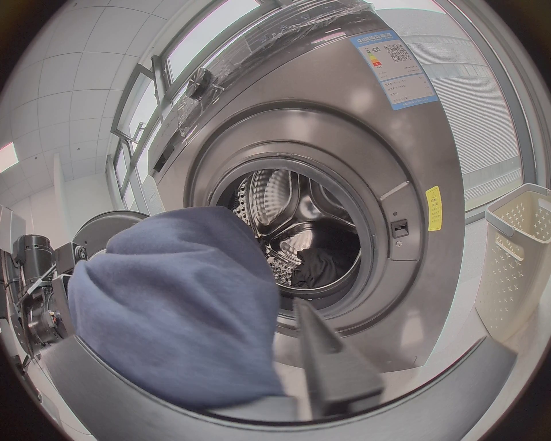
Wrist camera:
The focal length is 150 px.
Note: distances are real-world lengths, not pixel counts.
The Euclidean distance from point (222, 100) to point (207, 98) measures 3.6 cm.
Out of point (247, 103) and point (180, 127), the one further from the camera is point (180, 127).
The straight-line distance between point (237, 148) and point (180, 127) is 15.2 cm.
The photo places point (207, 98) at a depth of 19.3 cm.
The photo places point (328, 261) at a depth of 35.7 cm.
